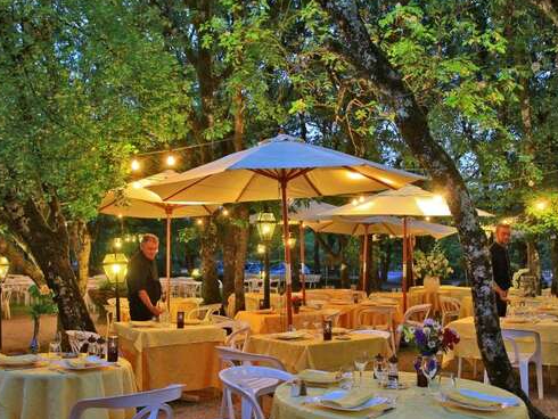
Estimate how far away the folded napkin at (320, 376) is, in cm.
371.3
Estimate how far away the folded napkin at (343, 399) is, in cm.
316.2
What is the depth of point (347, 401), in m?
3.182
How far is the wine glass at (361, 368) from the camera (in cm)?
380.1
